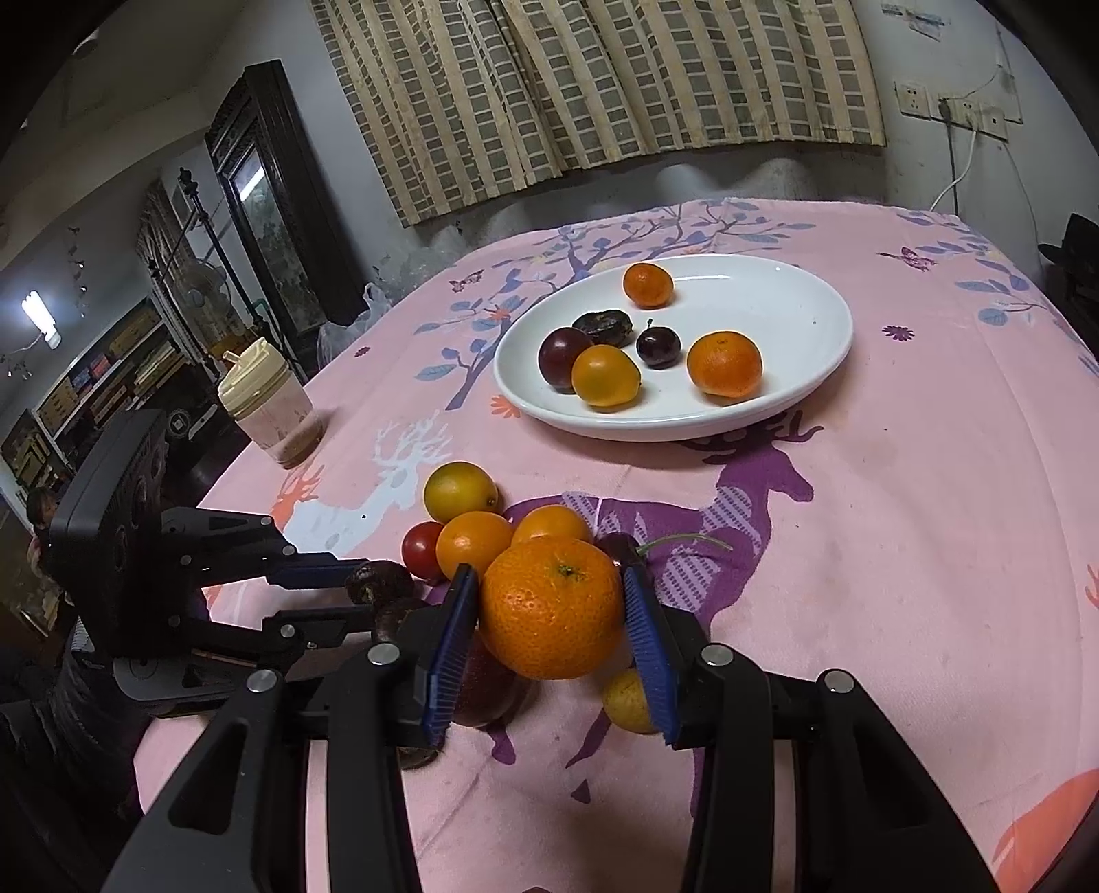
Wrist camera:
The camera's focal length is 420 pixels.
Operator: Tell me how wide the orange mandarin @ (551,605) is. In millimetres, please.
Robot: 40 mm
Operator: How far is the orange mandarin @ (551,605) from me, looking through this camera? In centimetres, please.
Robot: 10.7 cm
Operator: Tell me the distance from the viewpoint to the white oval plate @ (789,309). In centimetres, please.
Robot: 27.5 cm
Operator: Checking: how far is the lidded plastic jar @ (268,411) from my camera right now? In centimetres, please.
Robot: 34.2 cm
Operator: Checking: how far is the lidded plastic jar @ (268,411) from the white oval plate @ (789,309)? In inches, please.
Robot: 18.5 in
